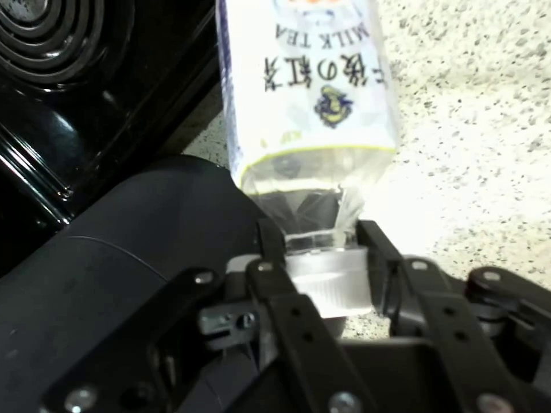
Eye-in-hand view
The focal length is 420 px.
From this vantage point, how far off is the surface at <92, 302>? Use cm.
23.7 cm

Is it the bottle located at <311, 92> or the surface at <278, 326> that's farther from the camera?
the bottle located at <311, 92>

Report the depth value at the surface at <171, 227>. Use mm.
288 mm

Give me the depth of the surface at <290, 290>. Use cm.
11.7 cm

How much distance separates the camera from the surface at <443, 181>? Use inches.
13.4 in

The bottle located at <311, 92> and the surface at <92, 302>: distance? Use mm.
182 mm

